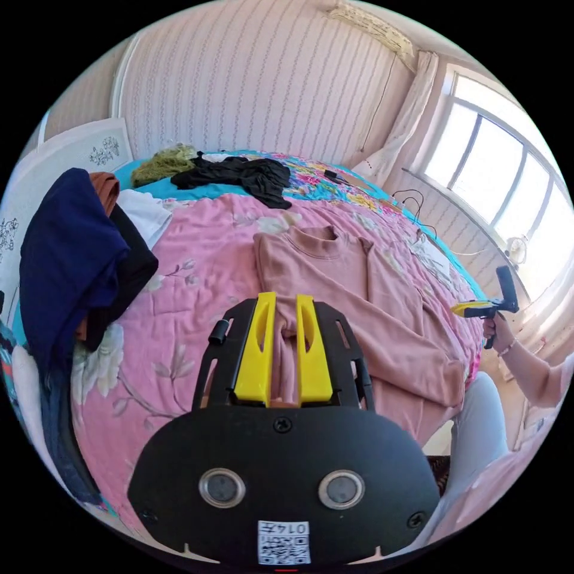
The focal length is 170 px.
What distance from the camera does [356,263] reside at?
15.55 inches

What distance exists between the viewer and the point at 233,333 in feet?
0.279

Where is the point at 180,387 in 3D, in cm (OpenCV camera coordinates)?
(-13.1, 11.4, 16.0)

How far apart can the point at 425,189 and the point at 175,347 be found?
6.857 ft

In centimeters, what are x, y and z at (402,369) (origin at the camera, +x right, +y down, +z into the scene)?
(18.7, 12.6, 22.1)

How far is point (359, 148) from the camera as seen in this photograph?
1.279 meters

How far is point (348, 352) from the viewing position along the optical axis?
0.254 feet

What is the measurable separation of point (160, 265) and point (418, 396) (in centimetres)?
52.8

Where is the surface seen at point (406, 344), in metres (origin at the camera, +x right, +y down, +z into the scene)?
(0.218, 0.094, 0.256)

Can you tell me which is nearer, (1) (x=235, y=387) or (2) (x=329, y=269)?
(1) (x=235, y=387)

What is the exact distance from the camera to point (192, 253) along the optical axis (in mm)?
291

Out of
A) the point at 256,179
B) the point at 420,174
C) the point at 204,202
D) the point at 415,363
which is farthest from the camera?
the point at 420,174

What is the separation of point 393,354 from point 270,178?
0.757 meters

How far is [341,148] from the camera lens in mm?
1265

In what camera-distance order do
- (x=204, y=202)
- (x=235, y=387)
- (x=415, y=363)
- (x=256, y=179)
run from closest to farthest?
(x=235, y=387) < (x=415, y=363) < (x=204, y=202) < (x=256, y=179)

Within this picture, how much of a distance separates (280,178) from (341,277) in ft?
1.922

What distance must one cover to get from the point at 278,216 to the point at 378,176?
175.9 centimetres

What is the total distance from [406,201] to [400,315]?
1784 mm

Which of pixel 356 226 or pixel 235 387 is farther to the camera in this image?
pixel 356 226

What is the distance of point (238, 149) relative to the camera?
105.6 centimetres

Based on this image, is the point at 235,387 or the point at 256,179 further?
the point at 256,179

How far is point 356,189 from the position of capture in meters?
0.906

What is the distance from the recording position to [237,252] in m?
0.321
